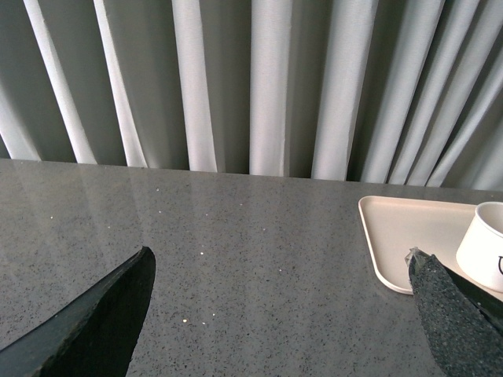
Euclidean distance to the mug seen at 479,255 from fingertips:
394 millimetres
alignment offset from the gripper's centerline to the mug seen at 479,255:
right: 272 millimetres / down: 187 millimetres
